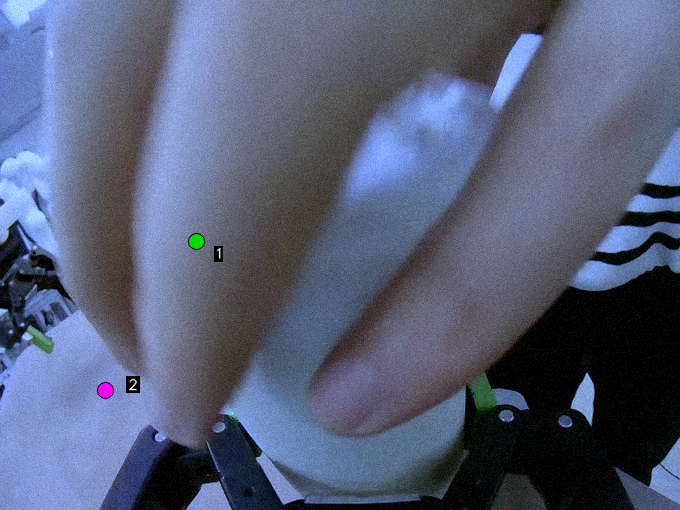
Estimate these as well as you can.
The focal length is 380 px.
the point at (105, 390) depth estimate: 410 millimetres
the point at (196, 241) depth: 49 millimetres
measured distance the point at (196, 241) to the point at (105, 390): 485 millimetres
